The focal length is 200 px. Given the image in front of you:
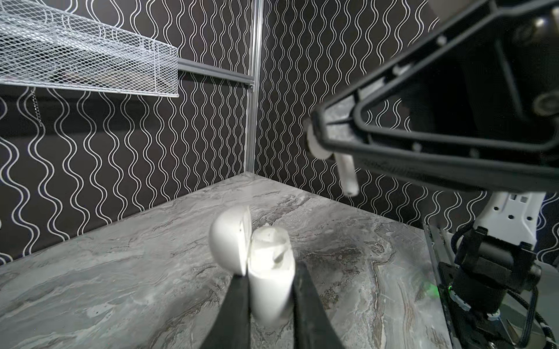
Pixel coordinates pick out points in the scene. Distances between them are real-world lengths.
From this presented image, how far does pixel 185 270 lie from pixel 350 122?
436 millimetres

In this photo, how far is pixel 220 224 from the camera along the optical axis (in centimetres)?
8.5

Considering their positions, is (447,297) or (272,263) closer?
(272,263)

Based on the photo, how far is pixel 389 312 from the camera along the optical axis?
0.347 m

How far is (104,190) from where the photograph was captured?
0.506 meters

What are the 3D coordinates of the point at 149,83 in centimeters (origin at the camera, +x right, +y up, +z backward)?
(-27.0, 15.9, -42.1)

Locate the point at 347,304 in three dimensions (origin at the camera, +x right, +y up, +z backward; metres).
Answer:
(0.132, -0.240, -0.355)

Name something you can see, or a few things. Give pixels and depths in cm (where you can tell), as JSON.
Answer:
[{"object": "white charging case", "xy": [269, 290], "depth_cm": 7.5}, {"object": "stem", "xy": [348, 172]}]

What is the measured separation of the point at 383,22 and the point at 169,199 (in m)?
0.862

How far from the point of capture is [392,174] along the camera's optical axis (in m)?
0.087

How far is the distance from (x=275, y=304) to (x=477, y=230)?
0.426 m

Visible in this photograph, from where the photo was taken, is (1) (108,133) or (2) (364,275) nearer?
(2) (364,275)

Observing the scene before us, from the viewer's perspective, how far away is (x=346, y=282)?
39.8cm

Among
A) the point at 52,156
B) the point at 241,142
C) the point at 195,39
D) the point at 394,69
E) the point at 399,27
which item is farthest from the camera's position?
the point at 241,142

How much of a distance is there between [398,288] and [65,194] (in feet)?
2.452

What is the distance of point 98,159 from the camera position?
483mm

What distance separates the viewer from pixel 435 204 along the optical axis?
617mm

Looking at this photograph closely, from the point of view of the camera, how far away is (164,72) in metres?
0.444
